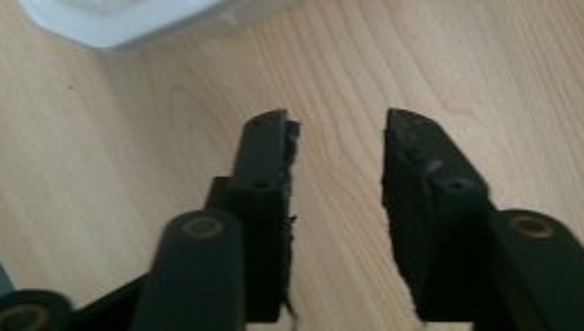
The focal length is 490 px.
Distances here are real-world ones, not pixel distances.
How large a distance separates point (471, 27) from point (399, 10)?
0.116ft

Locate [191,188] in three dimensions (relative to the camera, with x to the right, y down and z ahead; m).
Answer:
(-0.051, 0.011, 0.249)

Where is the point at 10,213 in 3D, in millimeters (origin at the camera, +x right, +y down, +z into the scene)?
(-147, 25, 257)

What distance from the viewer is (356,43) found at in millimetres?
231

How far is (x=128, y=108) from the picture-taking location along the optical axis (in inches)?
9.58

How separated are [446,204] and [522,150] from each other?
0.186 metres

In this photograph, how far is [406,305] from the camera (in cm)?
25.5

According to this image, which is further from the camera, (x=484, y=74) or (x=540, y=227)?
(x=484, y=74)

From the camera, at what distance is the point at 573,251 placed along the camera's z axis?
0.065m

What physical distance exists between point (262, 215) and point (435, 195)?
0.027 metres

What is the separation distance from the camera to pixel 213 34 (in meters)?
0.220

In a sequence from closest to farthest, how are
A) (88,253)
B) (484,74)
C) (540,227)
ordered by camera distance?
(540,227) → (484,74) → (88,253)

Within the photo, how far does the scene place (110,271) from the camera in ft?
0.853

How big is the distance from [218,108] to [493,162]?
0.454 feet

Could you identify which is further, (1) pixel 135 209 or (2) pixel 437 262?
(1) pixel 135 209

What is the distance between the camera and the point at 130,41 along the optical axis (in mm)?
112

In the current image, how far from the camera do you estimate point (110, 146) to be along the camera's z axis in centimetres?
24.8

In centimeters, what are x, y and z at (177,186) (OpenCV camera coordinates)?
(-5.8, 1.0, 24.9)

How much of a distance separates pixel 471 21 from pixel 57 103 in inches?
8.21

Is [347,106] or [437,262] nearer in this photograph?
[437,262]

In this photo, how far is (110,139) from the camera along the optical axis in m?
0.247

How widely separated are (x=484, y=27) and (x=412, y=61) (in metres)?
0.037

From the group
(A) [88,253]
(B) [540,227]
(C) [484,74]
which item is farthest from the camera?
(A) [88,253]
